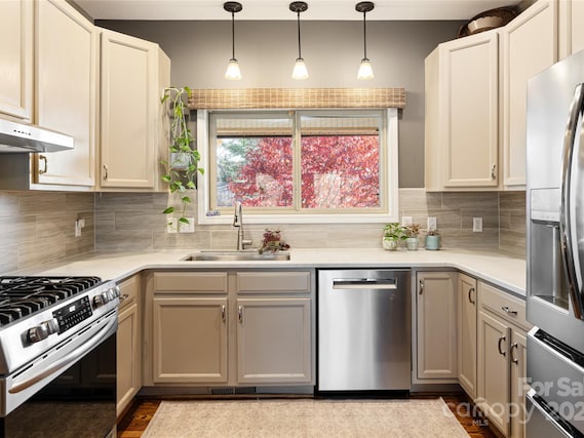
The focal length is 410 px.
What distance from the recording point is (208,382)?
2.57 m

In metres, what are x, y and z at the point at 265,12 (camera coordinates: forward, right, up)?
(3.01, -0.19, 1.50)

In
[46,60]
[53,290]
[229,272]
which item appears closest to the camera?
[53,290]

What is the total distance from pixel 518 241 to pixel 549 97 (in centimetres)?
176

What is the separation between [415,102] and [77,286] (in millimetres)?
2575

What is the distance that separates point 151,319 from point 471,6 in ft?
9.98

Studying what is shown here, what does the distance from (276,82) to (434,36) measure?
1.25 m

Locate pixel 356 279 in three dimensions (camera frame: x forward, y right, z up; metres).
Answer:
(2.54, 0.40, -0.37)

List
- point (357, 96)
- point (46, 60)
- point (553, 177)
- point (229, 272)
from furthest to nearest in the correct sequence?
point (357, 96)
point (229, 272)
point (46, 60)
point (553, 177)

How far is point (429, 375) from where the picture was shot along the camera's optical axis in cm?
257

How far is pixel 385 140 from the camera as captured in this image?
320 centimetres

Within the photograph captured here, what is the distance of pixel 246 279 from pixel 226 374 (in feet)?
2.00

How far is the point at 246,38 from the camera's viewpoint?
3.13m

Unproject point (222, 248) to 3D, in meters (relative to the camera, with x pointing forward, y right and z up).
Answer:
(3.15, -0.53, -0.23)

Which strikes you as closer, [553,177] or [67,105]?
[553,177]

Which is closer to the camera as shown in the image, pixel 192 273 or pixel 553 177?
pixel 553 177

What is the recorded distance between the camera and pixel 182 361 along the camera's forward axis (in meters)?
2.57

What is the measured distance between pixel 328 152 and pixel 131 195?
1.54 metres

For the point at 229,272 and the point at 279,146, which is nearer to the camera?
the point at 229,272

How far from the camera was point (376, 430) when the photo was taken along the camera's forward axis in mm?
2242

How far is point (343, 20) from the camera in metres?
3.13

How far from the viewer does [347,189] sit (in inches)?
128

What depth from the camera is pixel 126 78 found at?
267 centimetres
